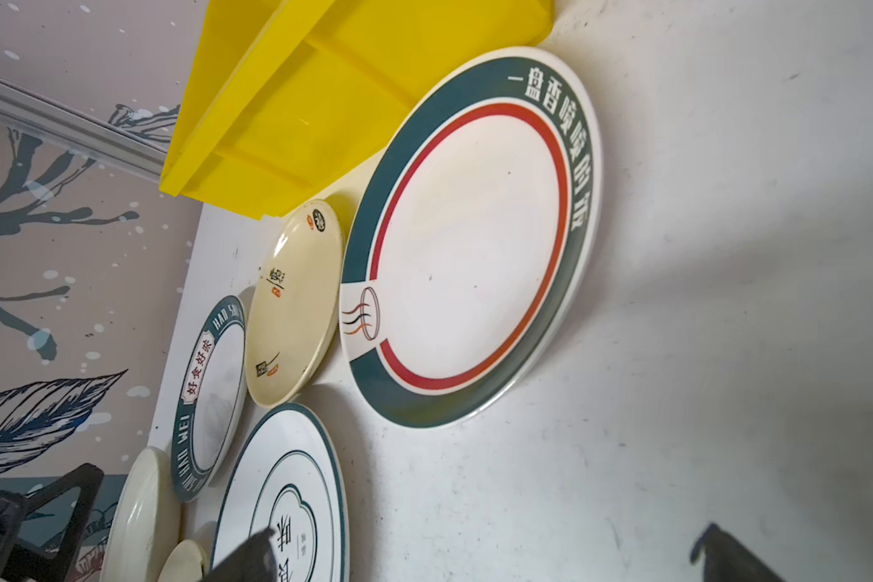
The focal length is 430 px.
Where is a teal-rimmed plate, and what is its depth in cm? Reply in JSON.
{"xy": [477, 213], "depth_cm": 22.1}
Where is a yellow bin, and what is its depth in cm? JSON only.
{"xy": [342, 20], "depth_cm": 20.7}
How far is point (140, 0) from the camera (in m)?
0.484
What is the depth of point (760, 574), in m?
0.078
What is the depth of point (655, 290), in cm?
15.1
